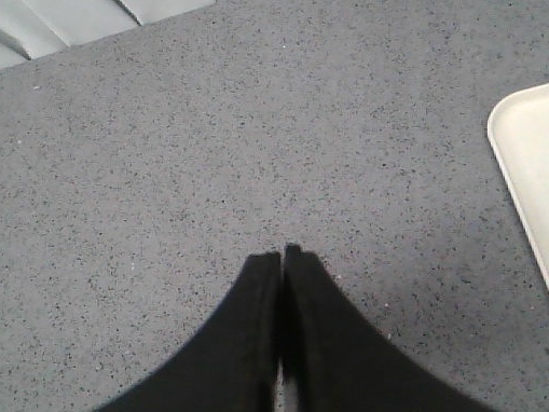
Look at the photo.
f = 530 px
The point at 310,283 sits 9.9 centimeters from the camera.
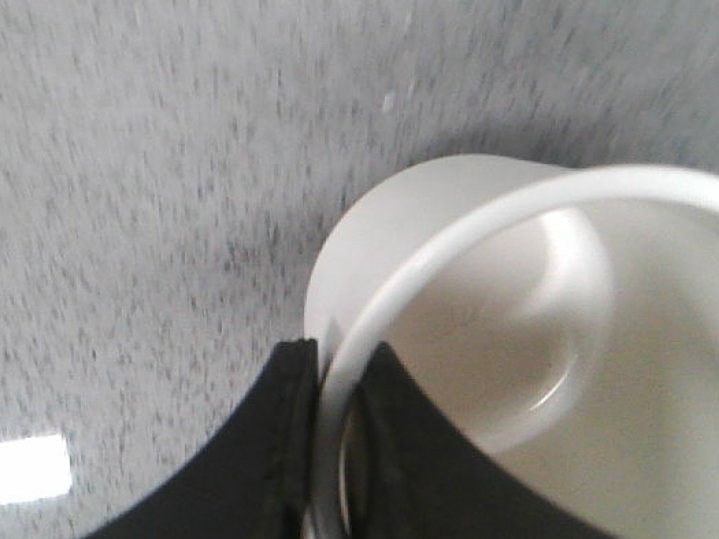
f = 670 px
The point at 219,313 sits 24.6 centimeters from the camera.
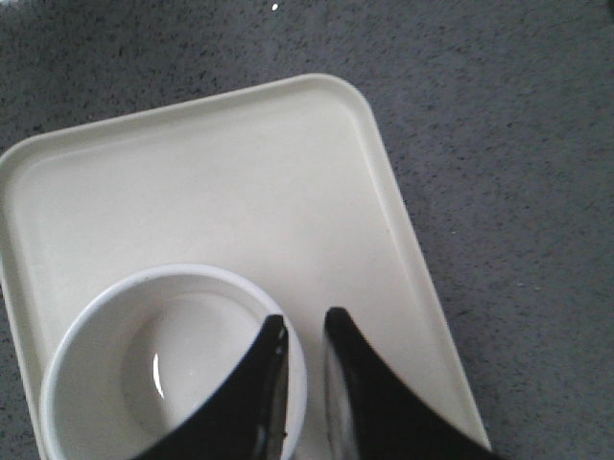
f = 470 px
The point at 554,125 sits 32.9 centimeters from the camera.
